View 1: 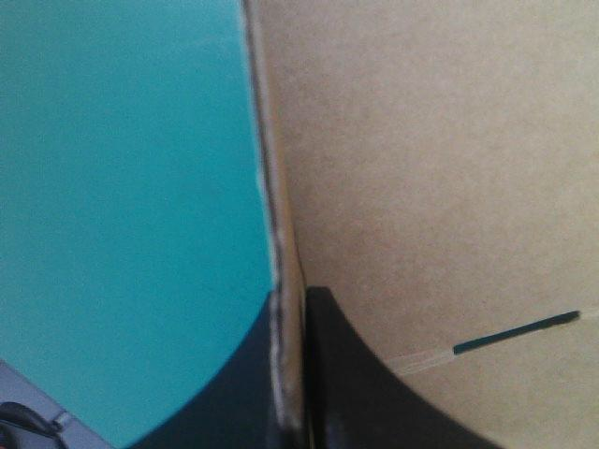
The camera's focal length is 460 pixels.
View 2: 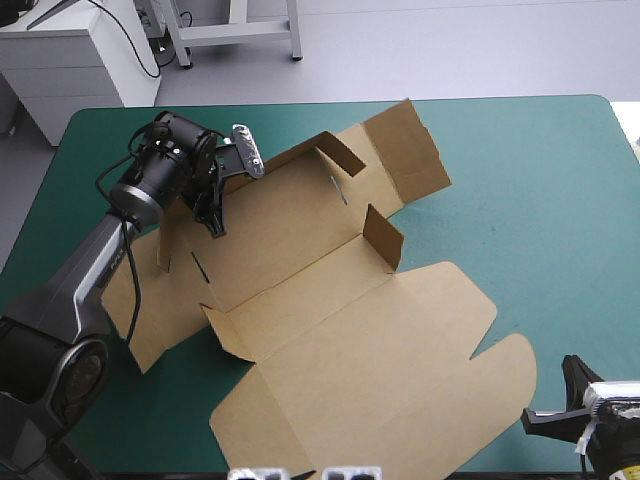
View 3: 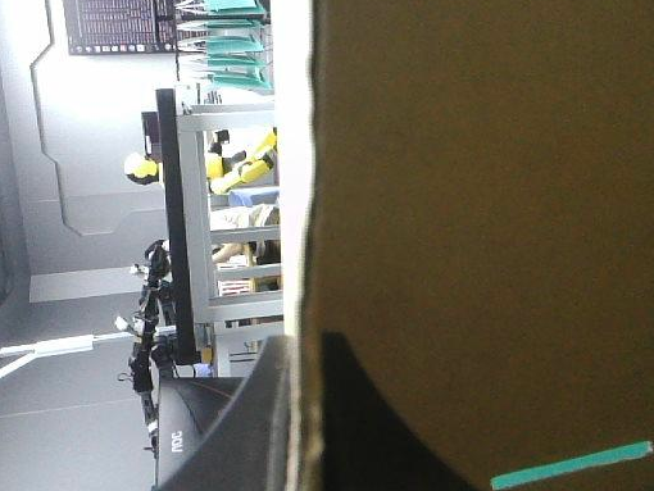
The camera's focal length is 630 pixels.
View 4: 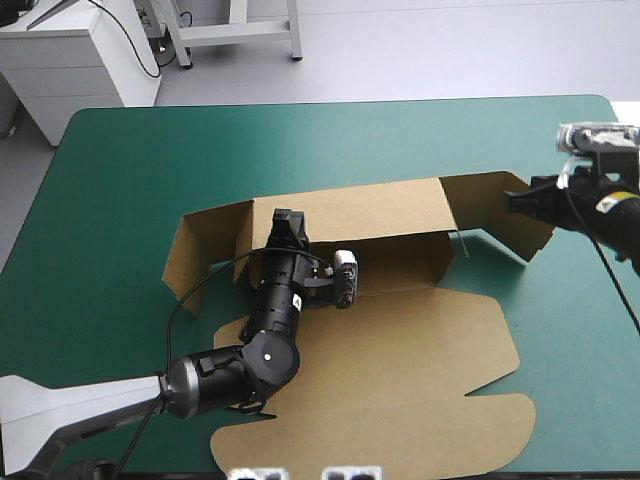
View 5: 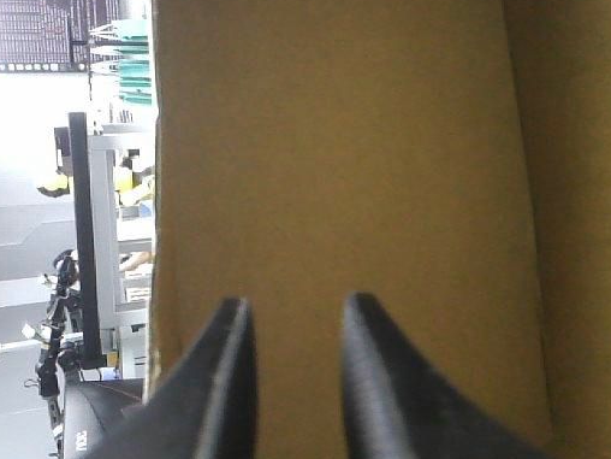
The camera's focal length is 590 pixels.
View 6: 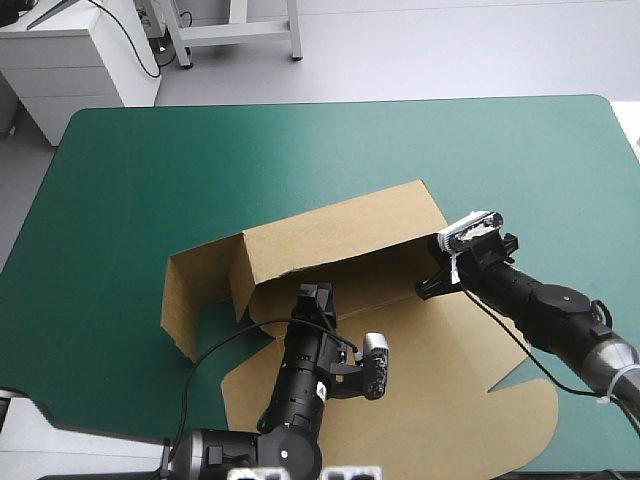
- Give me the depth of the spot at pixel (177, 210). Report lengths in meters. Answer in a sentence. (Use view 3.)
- It's roughly 1.842 meters from the lens.
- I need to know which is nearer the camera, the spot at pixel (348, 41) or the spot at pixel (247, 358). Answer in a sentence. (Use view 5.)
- The spot at pixel (247, 358) is closer to the camera.
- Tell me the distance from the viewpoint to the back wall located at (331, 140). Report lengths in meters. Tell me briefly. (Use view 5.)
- Depth: 0.243 meters.
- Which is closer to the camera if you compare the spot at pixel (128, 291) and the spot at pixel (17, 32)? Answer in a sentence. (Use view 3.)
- The spot at pixel (17, 32) is nearer.
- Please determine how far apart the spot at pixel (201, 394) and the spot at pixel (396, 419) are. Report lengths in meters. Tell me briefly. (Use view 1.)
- 0.030 meters or so.
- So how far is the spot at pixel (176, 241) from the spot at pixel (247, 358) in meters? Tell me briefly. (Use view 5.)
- Straight line: 0.119 meters.
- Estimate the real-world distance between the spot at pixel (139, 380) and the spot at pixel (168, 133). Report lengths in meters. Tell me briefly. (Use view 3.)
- Just about 0.820 meters.
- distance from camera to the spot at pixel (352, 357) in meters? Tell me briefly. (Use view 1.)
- Roughly 0.083 meters.
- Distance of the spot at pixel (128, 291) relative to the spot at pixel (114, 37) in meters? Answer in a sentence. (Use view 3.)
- It's about 2.048 meters.
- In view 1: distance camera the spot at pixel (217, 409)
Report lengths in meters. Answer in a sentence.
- It's roughly 0.068 meters from the lens.
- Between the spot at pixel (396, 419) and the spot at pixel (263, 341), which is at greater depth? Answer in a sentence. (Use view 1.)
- The spot at pixel (263, 341) lies farther out.
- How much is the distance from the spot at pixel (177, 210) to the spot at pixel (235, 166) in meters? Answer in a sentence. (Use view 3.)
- They're about 1.757 meters apart.
